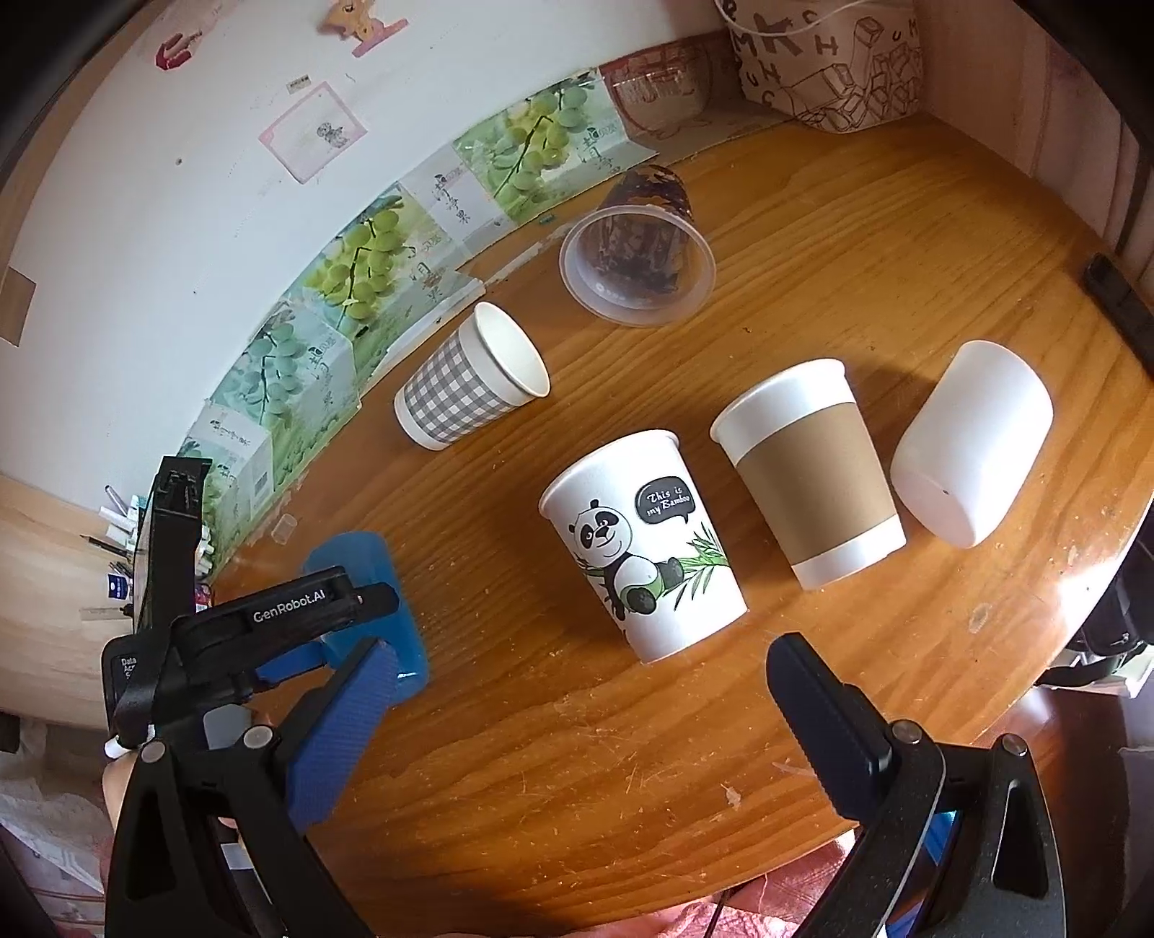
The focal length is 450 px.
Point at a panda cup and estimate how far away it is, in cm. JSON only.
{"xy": [642, 555], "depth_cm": 17.0}
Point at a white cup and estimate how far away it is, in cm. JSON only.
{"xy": [965, 456], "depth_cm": 13.3}
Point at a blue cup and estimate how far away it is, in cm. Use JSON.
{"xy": [360, 569], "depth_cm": 24.6}
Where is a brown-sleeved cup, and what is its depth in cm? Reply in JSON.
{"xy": [815, 470], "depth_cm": 15.4}
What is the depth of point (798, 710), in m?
0.087
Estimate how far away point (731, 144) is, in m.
0.296
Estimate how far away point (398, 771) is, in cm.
25.1
